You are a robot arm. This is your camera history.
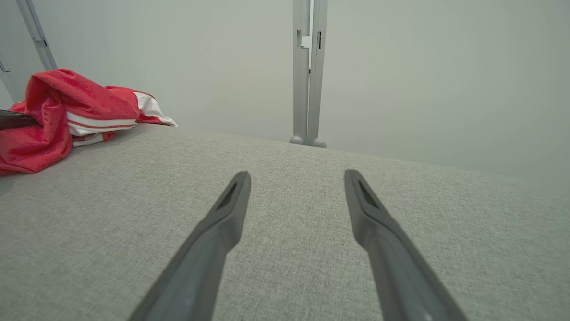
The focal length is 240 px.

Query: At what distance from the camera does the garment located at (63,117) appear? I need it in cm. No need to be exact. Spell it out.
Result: thirty centimetres
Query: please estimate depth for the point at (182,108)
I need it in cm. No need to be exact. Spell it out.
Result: seventy-seven centimetres
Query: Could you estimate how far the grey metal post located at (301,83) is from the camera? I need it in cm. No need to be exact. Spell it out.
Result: sixty centimetres
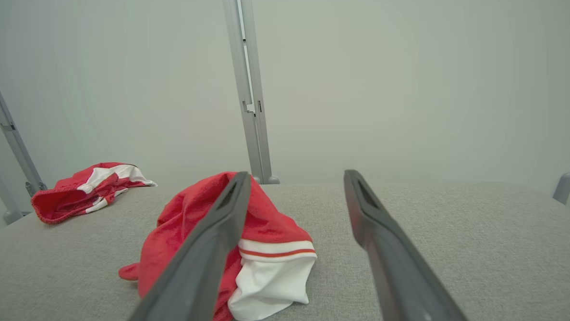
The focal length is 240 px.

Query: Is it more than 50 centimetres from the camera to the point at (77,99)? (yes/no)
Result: yes
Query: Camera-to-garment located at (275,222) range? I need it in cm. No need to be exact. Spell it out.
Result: twenty-three centimetres
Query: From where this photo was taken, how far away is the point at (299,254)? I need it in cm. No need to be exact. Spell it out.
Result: twenty-four centimetres
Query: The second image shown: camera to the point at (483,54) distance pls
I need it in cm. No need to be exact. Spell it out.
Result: sixty centimetres
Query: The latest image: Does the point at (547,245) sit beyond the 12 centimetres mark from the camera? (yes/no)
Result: yes
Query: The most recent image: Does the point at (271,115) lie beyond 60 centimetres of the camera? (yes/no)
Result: yes
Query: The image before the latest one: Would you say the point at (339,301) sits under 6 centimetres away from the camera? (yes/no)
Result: no
